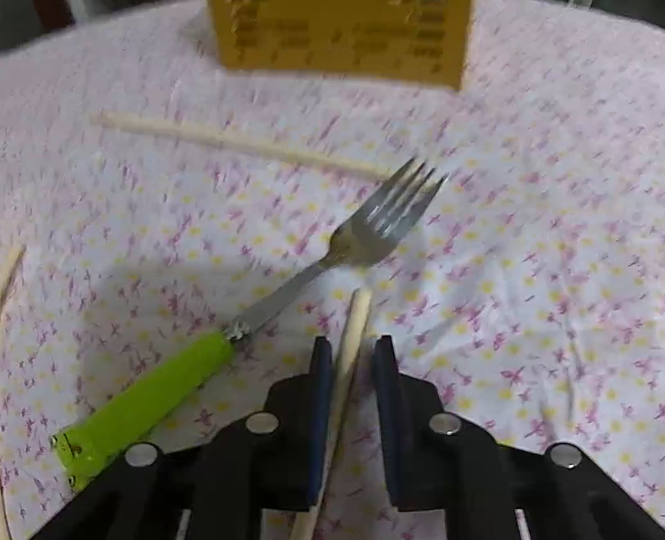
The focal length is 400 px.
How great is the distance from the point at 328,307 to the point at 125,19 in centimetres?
39.0

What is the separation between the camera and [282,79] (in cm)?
21.5

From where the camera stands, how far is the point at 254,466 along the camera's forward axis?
0.220ft

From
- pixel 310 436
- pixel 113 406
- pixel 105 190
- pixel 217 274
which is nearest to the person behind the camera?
pixel 310 436

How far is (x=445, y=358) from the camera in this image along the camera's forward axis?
0.411 ft

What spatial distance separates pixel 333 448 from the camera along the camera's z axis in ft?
0.371

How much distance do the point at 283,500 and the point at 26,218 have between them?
207 mm

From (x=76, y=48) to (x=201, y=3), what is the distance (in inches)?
5.50

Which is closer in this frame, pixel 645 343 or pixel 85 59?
pixel 645 343

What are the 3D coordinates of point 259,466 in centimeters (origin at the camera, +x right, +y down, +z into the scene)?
(-1.4, 3.8, 6.9)

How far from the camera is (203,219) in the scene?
0.162m

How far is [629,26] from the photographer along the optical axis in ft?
0.856

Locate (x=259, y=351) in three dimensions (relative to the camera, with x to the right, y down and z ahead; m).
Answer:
(-0.025, 0.028, 0.132)

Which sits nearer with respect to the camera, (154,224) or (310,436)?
(310,436)

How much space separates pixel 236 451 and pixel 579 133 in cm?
21.4

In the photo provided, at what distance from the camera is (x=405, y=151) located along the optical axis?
0.575ft

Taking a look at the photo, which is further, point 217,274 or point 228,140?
point 228,140

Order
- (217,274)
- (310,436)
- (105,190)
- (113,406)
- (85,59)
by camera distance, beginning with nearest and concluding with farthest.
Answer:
(310,436) → (113,406) → (217,274) → (105,190) → (85,59)

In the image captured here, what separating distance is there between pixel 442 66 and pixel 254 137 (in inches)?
4.29

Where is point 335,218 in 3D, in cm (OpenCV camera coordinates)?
(0.1, -2.1, 15.8)

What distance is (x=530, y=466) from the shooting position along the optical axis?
65 millimetres

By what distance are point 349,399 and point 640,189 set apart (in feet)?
0.570

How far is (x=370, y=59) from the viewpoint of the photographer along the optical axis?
19.8 centimetres
